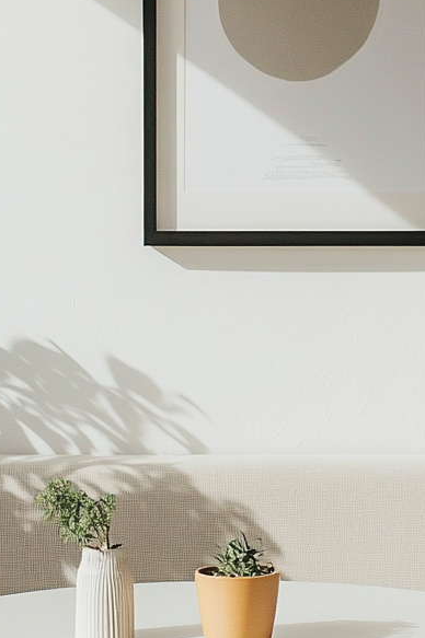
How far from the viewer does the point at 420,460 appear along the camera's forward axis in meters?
2.84

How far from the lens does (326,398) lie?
2960mm

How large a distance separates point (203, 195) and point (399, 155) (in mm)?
460

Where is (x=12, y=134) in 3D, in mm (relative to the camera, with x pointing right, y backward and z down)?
(-461, -2905, -427)

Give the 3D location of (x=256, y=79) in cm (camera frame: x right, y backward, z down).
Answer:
(10, -294, -55)

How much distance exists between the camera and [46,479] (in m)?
2.74

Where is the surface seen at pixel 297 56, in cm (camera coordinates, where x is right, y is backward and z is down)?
(19, -294, -60)

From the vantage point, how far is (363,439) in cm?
296

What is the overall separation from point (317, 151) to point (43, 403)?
2.81ft

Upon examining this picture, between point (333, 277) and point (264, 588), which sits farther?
point (333, 277)

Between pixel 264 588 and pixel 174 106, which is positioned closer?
pixel 264 588

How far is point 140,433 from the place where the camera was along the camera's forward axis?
2.92 meters

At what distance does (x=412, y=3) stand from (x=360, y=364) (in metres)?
0.84

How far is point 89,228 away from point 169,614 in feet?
3.82

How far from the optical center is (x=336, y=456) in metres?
2.87

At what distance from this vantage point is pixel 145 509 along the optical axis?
9.05ft

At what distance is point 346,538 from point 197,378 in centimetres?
50

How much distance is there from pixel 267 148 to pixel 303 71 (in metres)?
0.19

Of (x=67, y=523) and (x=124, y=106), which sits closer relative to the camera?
(x=67, y=523)

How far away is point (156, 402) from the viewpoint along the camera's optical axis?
2.93 meters

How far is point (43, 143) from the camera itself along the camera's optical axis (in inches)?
115
